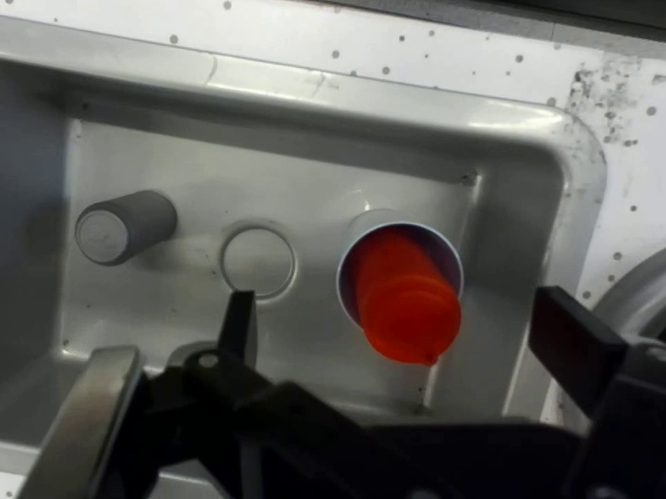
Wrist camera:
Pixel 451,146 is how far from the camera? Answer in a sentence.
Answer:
Along the camera's viewing axis, pixel 451,146 is 24.5cm out.
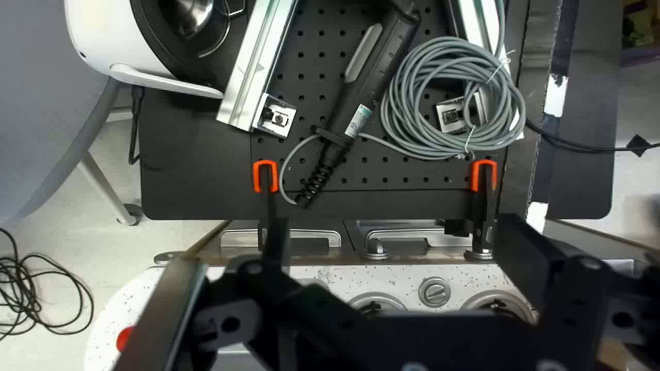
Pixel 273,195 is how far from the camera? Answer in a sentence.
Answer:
Along the camera's viewing axis, pixel 273,195 is 46.3cm out.
